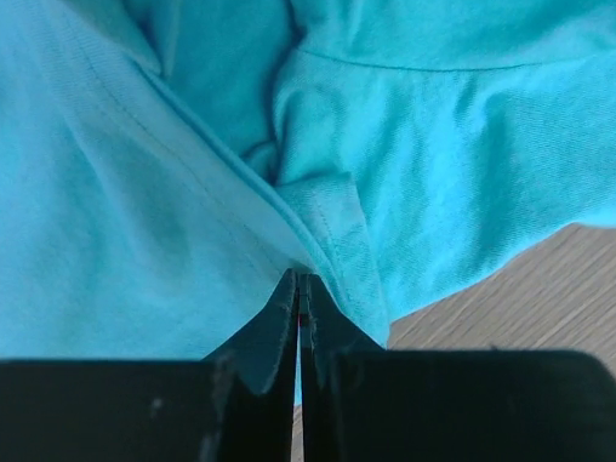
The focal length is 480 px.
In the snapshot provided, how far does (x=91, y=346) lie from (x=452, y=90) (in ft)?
0.53

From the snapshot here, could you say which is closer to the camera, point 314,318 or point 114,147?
point 314,318

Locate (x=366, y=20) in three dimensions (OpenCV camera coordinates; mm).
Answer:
(16, -59, 131)

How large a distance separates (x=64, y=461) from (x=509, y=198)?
143 millimetres

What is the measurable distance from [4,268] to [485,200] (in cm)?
16.8

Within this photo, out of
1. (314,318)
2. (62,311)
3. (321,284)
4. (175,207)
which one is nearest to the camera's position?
(314,318)

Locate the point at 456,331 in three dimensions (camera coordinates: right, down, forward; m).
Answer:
(0.057, 0.039, 0.183)

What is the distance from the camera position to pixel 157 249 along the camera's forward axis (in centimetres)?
16.1

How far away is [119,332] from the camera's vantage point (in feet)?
0.60

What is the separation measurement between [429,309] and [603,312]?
0.219 feet

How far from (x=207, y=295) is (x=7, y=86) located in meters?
0.09

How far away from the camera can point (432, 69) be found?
0.14 metres

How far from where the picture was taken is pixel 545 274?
172 millimetres

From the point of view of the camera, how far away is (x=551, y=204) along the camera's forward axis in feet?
0.48

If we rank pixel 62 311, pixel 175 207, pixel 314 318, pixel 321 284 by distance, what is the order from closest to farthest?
pixel 314 318, pixel 321 284, pixel 175 207, pixel 62 311

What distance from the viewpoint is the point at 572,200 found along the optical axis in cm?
14.5

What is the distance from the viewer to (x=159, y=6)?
0.431 feet

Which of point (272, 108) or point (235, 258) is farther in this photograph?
point (235, 258)

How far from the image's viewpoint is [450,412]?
32 mm

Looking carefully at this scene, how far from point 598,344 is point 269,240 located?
0.14 metres

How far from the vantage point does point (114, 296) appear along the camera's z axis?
6.93 inches

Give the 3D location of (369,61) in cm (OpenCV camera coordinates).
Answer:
(1.8, -4.9, 13.6)

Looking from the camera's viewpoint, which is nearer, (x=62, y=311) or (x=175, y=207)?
(x=175, y=207)
